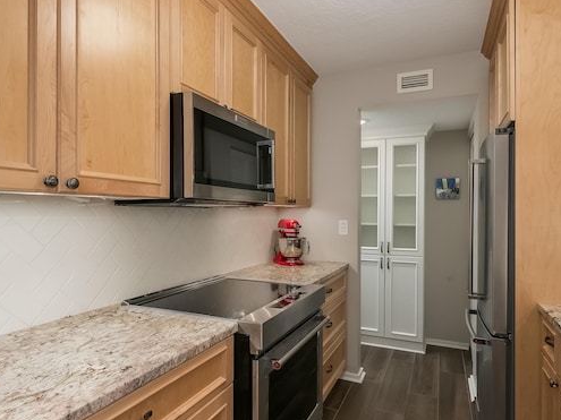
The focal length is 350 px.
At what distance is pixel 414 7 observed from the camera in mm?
1912

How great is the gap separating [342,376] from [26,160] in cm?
267

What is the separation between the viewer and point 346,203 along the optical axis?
2.84 metres

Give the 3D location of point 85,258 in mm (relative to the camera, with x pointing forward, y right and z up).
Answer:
(1432, -775, -195)

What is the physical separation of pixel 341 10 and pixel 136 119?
1.36 m

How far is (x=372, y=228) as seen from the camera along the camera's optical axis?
3.74 meters

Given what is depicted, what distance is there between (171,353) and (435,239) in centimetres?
340

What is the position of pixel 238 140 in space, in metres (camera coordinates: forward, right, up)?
(1.74, -0.20, 0.34)

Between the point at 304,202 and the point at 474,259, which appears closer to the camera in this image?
the point at 474,259

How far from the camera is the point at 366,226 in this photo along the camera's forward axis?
3.78 meters

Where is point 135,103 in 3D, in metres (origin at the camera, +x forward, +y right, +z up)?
(1.29, -0.52, 0.39)

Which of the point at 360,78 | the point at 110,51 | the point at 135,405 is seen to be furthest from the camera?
the point at 360,78

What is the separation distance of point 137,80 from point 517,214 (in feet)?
5.68

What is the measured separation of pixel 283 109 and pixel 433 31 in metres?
1.07

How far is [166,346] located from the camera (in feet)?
3.49

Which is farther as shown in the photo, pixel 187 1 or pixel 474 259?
pixel 474 259

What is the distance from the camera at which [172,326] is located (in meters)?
1.26

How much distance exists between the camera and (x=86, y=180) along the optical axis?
111 centimetres

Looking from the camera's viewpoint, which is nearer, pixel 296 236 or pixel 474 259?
pixel 474 259

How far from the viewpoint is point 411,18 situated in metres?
2.03

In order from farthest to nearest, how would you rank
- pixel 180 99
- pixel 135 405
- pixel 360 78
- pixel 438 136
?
pixel 438 136 > pixel 360 78 > pixel 180 99 > pixel 135 405

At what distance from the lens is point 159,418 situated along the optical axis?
99cm

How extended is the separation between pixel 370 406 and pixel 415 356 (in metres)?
1.13
